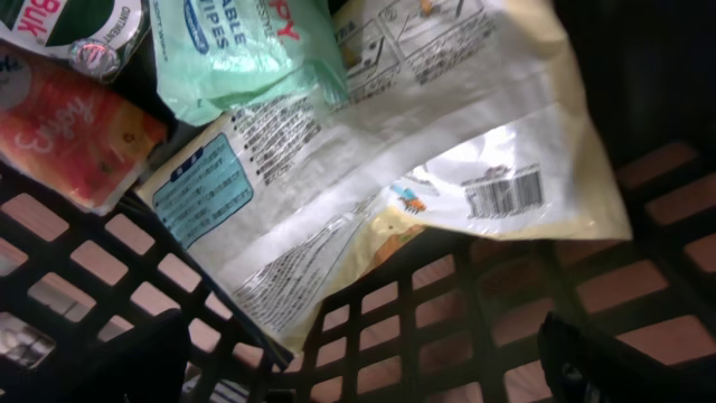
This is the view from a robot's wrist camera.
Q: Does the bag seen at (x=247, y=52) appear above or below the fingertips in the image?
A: above
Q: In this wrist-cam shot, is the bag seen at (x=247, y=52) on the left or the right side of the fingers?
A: left
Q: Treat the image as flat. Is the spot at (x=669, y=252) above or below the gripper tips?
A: above
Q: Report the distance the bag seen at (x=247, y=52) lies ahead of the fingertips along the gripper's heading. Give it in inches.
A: about 2.1 in
